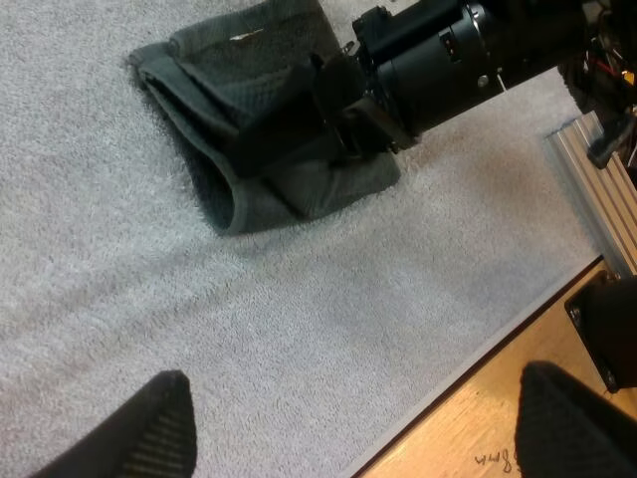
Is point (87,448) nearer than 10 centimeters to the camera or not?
Yes.
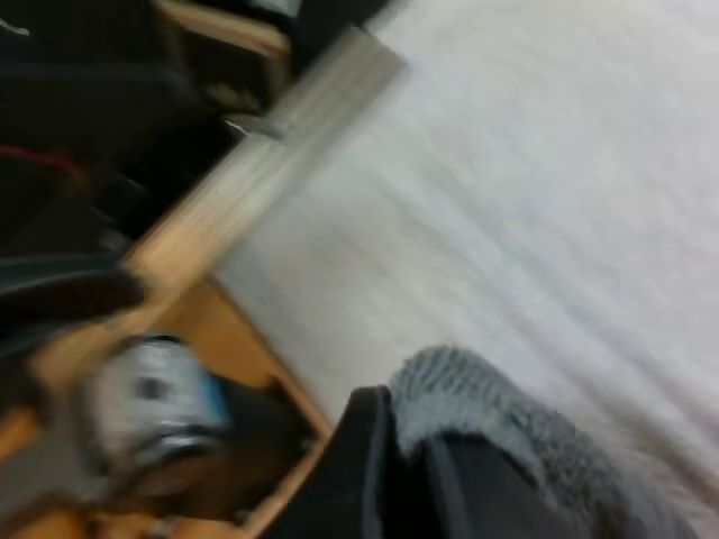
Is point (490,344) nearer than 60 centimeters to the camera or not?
Yes.
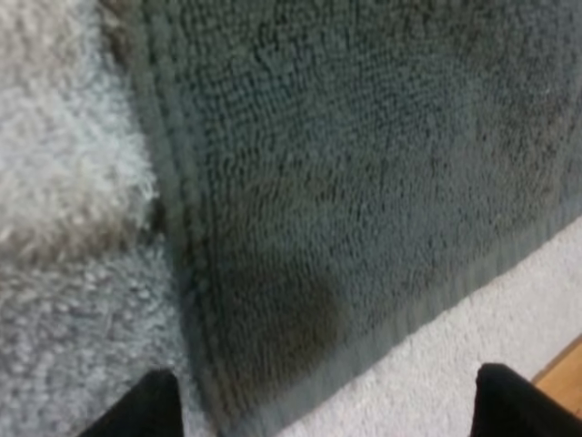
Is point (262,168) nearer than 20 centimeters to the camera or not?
Yes.
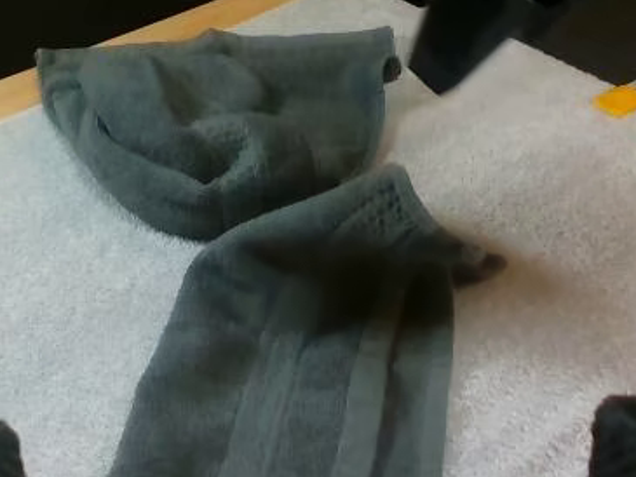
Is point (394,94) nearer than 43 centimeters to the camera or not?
No.
